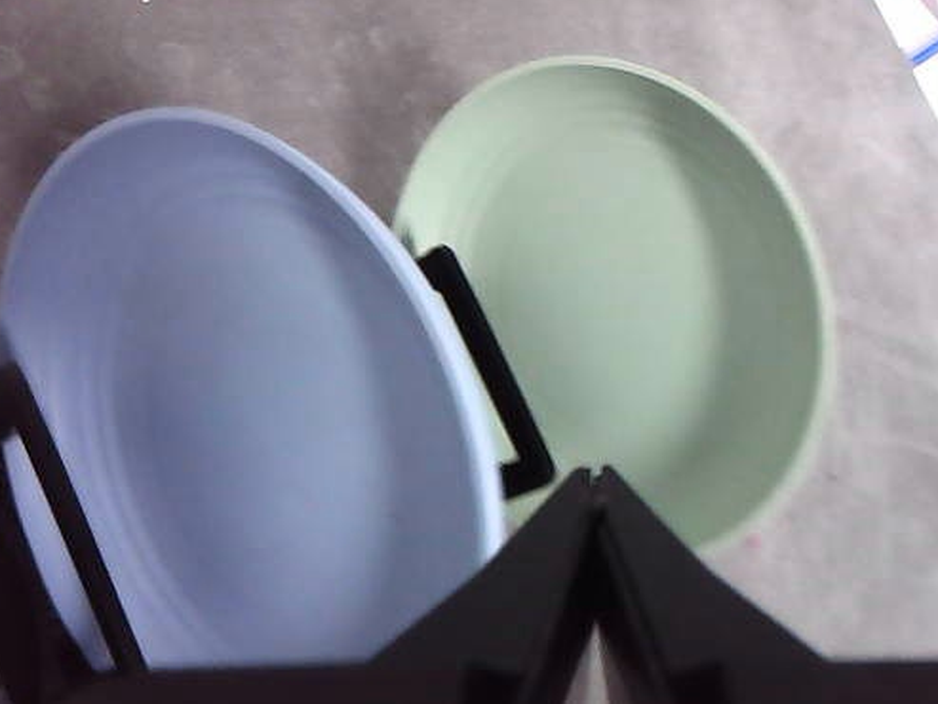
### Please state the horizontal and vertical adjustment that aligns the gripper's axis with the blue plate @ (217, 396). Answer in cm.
left 12 cm; down 4 cm

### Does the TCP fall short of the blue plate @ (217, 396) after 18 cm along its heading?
no

